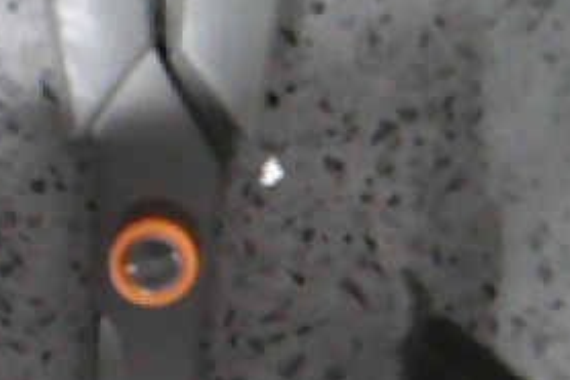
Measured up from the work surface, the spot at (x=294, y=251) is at 0mm.
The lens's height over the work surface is 122mm.
